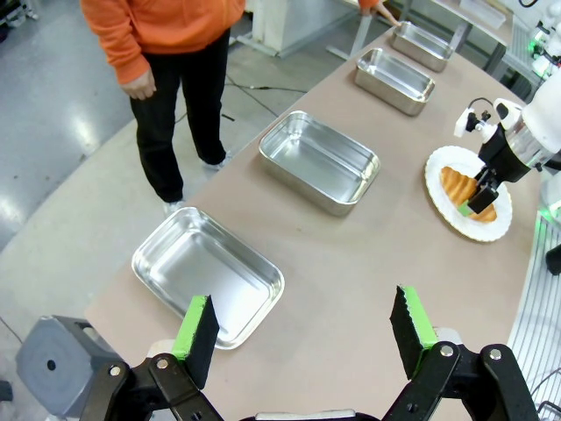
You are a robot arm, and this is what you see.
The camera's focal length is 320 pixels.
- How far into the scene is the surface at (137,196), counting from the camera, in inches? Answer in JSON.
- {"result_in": 59.1}
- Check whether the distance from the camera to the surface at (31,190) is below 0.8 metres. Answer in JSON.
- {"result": false}
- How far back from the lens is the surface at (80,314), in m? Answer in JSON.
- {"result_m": 1.201}
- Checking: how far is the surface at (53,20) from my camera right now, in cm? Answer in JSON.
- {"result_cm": 226.2}
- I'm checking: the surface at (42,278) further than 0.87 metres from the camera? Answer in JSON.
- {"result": true}
